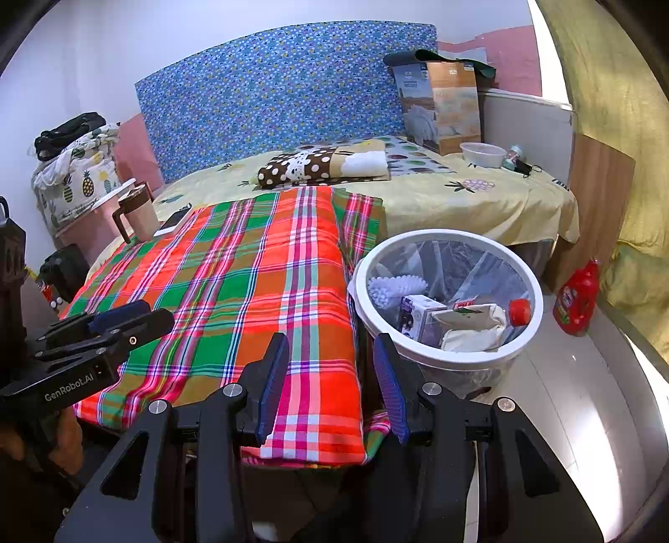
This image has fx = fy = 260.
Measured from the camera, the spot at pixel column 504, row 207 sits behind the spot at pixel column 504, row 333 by 44.7 centimetres.
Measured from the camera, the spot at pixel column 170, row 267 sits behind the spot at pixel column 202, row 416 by 34.8 centimetres.
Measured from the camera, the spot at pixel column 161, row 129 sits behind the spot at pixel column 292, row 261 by 87.3 centimetres.
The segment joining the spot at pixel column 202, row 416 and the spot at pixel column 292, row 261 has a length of 30.4 centimetres.
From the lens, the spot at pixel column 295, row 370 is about 22.4 centimetres away.
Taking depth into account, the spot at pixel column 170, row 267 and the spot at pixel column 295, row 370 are 33.5 centimetres apart.
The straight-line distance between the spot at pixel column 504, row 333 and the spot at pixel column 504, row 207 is 64.9 centimetres.
